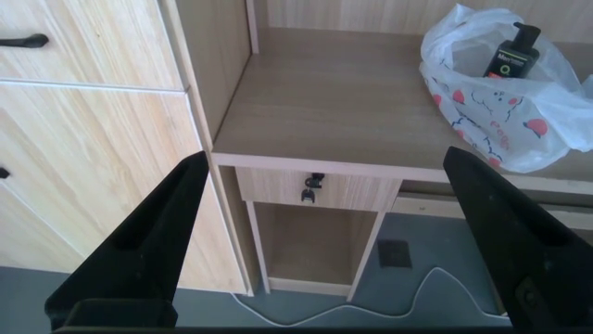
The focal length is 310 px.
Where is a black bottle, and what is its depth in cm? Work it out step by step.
Pixel: (515, 57)
Opposite edges: (499, 45), (532, 63)
Size in the image = sqrt((532 - 499)**2 + (63 - 45)**2) = 38 px
Actual size ~ 5.9 cm
Distance = focal length * actual size / size in the image = 310 * 5.9 / 38 = 48.1 cm
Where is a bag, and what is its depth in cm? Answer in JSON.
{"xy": [522, 119], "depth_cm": 41.4}
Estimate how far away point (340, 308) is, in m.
0.956
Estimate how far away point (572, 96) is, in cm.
38.3
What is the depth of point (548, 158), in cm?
40.8
